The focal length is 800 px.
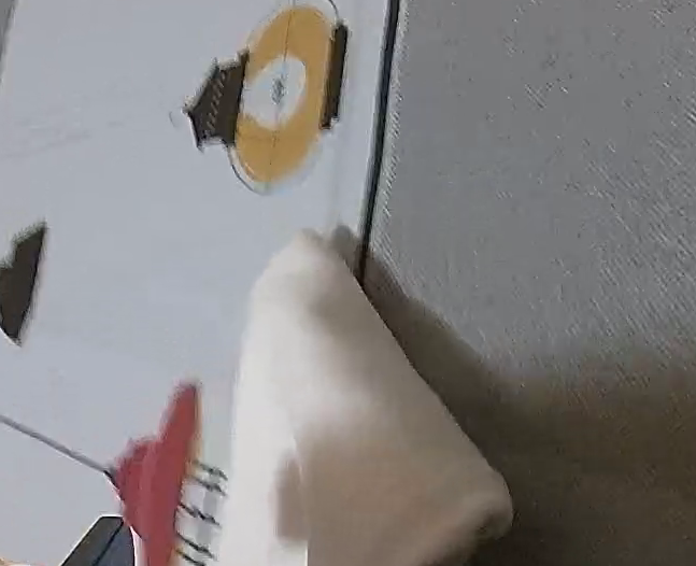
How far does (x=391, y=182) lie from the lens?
0.662ft

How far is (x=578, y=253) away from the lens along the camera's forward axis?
161mm

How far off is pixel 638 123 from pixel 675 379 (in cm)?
5.2

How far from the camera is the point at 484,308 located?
17.5cm

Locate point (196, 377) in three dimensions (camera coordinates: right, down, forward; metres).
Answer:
(-0.047, 0.029, 0.247)

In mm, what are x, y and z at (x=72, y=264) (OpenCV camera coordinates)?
(-114, -9, 321)

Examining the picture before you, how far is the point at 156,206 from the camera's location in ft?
0.920

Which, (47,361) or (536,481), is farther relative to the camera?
(47,361)

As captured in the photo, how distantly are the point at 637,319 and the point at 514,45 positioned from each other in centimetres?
7.1

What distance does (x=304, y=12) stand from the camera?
0.780 feet

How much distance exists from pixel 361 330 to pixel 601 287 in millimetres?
52

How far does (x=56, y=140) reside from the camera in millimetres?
355

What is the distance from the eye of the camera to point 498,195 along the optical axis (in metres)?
0.178

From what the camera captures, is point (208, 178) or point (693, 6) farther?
point (208, 178)

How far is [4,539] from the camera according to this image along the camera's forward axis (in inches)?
13.24

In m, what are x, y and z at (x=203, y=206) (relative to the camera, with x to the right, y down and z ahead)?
(-0.047, -0.025, 0.259)

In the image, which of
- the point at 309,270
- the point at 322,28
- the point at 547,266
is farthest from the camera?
the point at 322,28

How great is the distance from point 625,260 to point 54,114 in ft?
0.978

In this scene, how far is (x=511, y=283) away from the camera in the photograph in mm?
171

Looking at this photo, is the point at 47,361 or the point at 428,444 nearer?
the point at 428,444

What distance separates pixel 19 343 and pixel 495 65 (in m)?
0.261

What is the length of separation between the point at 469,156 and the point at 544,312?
4.3 centimetres

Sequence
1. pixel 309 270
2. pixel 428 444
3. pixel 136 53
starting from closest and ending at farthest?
pixel 428 444 → pixel 309 270 → pixel 136 53
